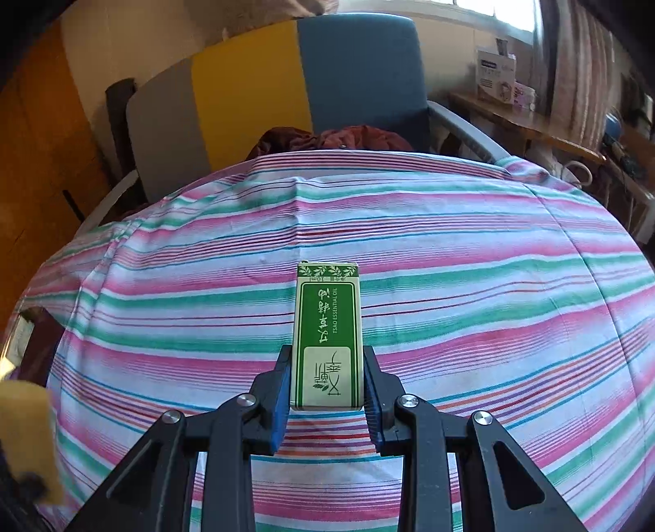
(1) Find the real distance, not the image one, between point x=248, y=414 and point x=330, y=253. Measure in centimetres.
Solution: 16.9
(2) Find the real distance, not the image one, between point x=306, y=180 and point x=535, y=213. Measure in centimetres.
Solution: 30.0
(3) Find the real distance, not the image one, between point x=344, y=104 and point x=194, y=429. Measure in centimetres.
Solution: 80.6
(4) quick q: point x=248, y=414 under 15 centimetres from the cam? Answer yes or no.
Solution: Yes.
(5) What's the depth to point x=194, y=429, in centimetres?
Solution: 6.5
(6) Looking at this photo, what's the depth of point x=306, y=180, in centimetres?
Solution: 29.3
